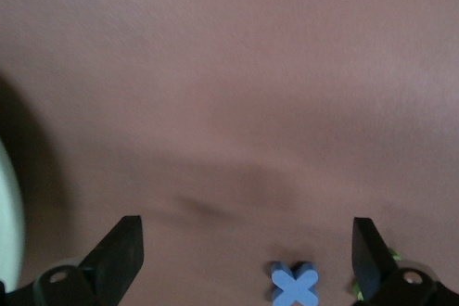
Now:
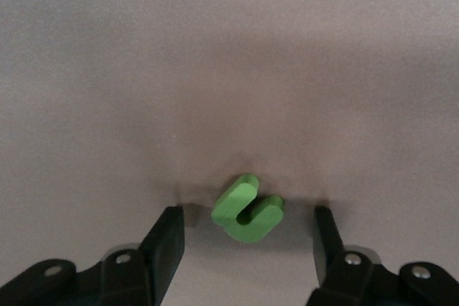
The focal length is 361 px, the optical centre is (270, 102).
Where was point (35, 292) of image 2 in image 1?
on the gripper
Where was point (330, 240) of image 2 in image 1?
on the gripper
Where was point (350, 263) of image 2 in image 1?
on the gripper
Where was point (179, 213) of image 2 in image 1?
on the gripper
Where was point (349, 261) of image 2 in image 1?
on the gripper
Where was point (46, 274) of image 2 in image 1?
on the gripper
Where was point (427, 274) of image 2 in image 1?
on the gripper
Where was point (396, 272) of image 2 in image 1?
on the gripper
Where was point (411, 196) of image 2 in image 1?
out of view
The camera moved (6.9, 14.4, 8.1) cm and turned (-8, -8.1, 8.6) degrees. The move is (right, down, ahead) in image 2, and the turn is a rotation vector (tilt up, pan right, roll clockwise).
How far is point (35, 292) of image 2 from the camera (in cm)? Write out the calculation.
Same point in image 1: it moves with the camera, so can't triangulate
Estimated depth: about 9.6 cm
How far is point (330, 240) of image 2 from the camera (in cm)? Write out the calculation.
Same point in image 1: it moves with the camera, so can't triangulate
Estimated depth: about 12.9 cm
